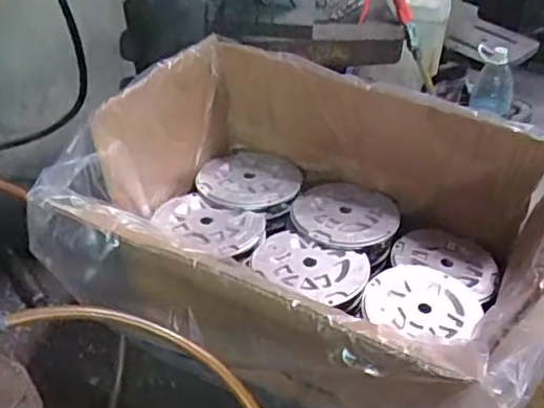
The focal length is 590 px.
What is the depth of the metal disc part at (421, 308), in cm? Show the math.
Endpoints: (367, 282), (480, 319)
Actual size ~ 13.6 cm
Size in the image = sqrt((480 - 367)**2 + (319 - 282)**2) = 119 px
Distance from the camera = focal length * actual size / size in the image = 590 * 13.6 / 119 = 67.4 cm
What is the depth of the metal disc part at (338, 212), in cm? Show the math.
Endpoints: (292, 203), (398, 229)
Actual size ~ 14.2 cm
Size in the image = sqrt((398 - 292)**2 + (229 - 203)**2) = 109 px
Distance from the camera = focal length * actual size / size in the image = 590 * 14.2 / 109 = 76.9 cm
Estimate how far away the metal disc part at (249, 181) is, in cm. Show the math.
Endpoints: (195, 175), (301, 186)
Actual size ~ 14.3 cm
Size in the image = sqrt((301 - 195)**2 + (186 - 175)**2) = 107 px
Distance from the camera = focal length * actual size / size in the image = 590 * 14.3 / 107 = 78.9 cm
